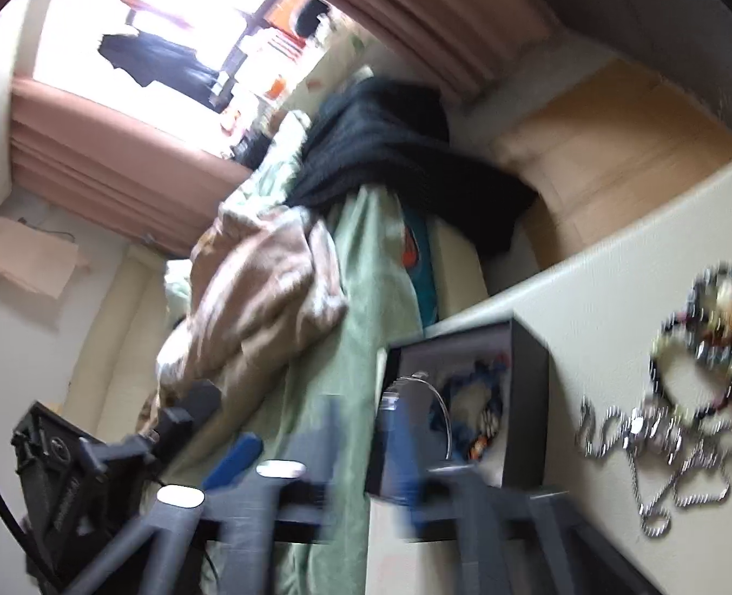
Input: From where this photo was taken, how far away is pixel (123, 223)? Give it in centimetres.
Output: Maybe 178.4 centimetres.
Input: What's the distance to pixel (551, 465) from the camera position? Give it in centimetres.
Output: About 15.9 centimetres from the camera.
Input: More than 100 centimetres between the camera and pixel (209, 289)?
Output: No
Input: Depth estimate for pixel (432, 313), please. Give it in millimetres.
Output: Around 530 millimetres.
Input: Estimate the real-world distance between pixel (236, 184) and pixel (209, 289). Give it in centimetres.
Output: Best guess: 130.9 centimetres.
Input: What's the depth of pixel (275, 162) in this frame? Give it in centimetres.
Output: Its depth is about 107.3 centimetres.
